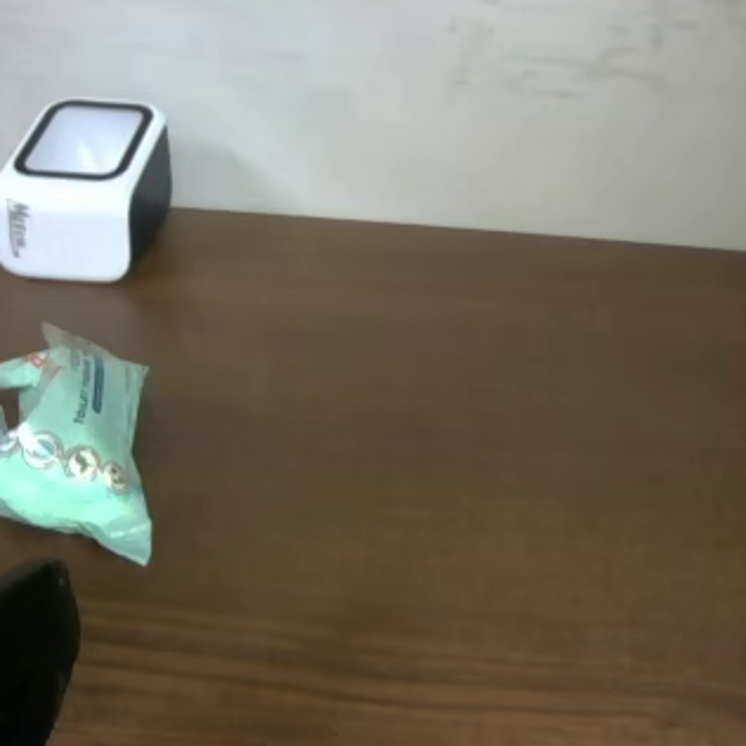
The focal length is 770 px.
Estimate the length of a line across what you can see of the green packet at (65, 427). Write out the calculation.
Physical size ≈ 8.2 cm
Endpoints: (33, 524), (94, 345)
Apparent size = sqrt((94 - 33)^2 + (524 - 345)^2) = 189 px
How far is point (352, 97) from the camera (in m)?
0.582
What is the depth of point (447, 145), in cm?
59.7
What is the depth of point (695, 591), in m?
0.315
